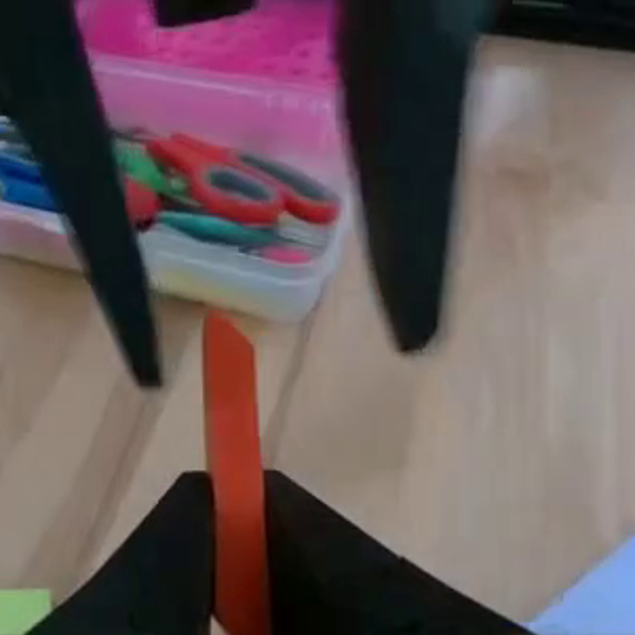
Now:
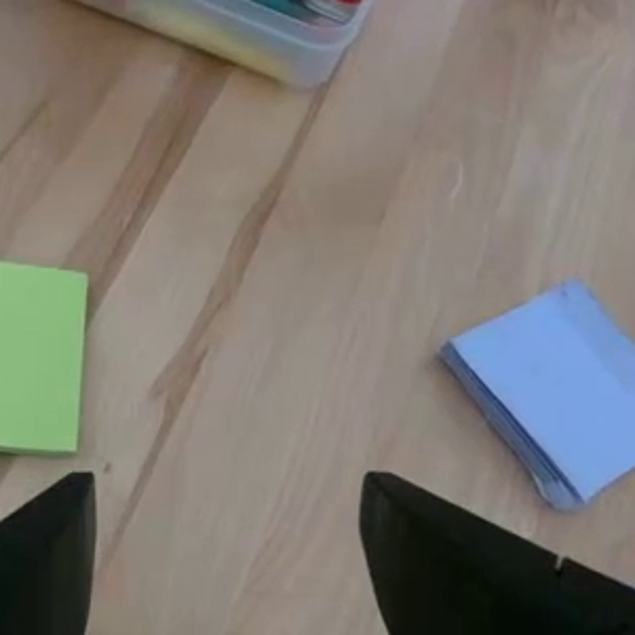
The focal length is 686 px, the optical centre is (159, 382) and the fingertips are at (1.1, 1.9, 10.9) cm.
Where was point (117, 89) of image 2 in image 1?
[79, 346]
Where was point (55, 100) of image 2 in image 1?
[11, 371]
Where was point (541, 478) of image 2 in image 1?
out of view
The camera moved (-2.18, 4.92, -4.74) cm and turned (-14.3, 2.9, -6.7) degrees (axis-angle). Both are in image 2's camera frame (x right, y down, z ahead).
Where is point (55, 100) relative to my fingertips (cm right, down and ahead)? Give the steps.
Match in image 1: (11, 371)
Lens distortion: small
Corrected for the turn = (11, 371) rotated by (14.3, -2.9, 6.7) degrees = (-20, 174)
Disparity in x = -20 - 55 = -75 px
Pixels from centre = -20 - 159 = -179 px
Depth = (focal length × move right - pixels from centre × move ahead) / disparity = (686 × (-2.18) - (-179) × (-4.74)) / (-75) = (-1495.48 - 848.46) / (-75) = -2343.94 / (-75) = 31.3 cm
Right of the camera = (x - centre x) × depth / focal length = (55 - 159) × 31.3 / 686 = -4.7 cm
Down from the camera = (y - centre y) × depth / focal length = (100 - 382) × 31.3 / 686 = -12.9 cm
Offset = (right, down, depth) - fingertips = (-4.7, -12.9, 31.3) - (1.1, 1.9, 10.9) = (-5.8, -14.8, 20.4) cm
Is that point where the fingertips would close? no
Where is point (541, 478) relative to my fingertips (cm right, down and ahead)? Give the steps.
Match in image 1: out of view, so can't triangulate
Depth by eye ≈ 25.6 cm
Right of the camera = (x - centre x) × depth / focal length = (541 - 159) × 25.6 / 686 = 14.3 cm
Down from the camera = (y - centre y) × depth / focal length = (478 - 382) × 25.6 / 686 = 3.6 cm
Offset = (right, down, depth) - fingertips = (14.3, 3.6, 25.6) - (1.1, 1.9, 10.9) = (13.2, 1.7, 14.7) cm
Is that point where the fingertips would close? no
